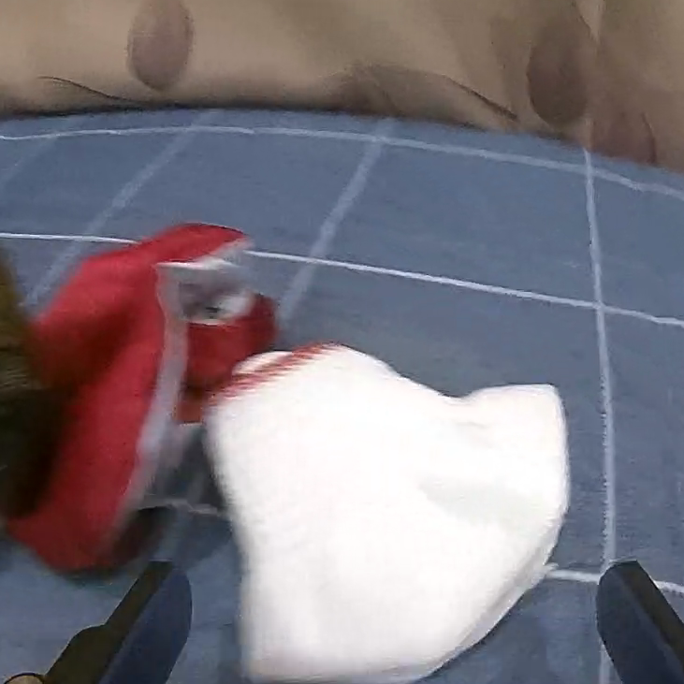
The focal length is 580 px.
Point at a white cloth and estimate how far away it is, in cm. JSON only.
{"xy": [398, 498], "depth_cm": 13.5}
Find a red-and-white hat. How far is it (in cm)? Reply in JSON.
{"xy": [89, 423], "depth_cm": 12.8}
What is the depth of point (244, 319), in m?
0.17
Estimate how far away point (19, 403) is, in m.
0.12
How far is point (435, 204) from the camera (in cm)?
26.9
